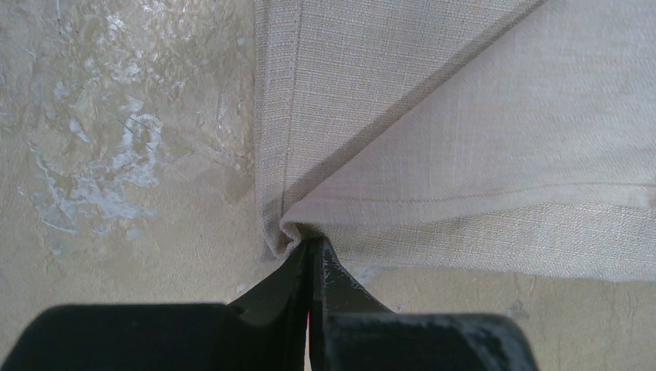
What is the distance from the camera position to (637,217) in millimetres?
152

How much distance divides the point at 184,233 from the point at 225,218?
0.020 meters

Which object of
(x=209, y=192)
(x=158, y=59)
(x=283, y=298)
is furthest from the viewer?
(x=209, y=192)

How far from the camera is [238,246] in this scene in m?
0.149

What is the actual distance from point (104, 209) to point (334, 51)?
0.369ft

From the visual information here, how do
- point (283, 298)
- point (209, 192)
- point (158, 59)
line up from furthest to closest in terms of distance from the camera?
point (209, 192) > point (158, 59) > point (283, 298)

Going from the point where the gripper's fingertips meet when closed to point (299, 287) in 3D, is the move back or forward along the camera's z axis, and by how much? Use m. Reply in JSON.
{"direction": "back", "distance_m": 0.054}

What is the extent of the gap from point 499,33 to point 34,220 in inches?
7.73

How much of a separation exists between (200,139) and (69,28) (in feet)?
0.175

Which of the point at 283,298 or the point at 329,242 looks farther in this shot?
the point at 329,242

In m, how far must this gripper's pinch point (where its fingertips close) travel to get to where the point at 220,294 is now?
0.054

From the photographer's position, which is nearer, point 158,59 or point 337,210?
point 158,59

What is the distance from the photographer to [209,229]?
0.474 ft

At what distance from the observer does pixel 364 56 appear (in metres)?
0.119

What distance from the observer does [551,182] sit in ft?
0.463

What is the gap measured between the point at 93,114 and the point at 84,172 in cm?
2.5

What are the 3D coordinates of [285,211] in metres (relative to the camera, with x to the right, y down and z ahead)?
(-0.020, 0.010, 0.141)

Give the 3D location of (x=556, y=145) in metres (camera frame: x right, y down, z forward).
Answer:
(0.090, -0.017, 0.132)

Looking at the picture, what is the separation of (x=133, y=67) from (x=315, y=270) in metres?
0.095

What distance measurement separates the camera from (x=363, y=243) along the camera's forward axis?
5.92 inches

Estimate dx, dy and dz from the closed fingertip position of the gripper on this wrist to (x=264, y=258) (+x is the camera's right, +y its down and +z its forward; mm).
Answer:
(-24, 7, 5)

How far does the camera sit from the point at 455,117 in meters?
0.128

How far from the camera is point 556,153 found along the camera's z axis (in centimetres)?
13.4

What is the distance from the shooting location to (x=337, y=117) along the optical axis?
0.128 metres

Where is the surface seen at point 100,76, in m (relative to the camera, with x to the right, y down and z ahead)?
(-0.082, -0.039, 0.116)

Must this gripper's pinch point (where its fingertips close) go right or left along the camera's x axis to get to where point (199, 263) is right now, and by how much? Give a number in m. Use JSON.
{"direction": "left", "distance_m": 0.053}
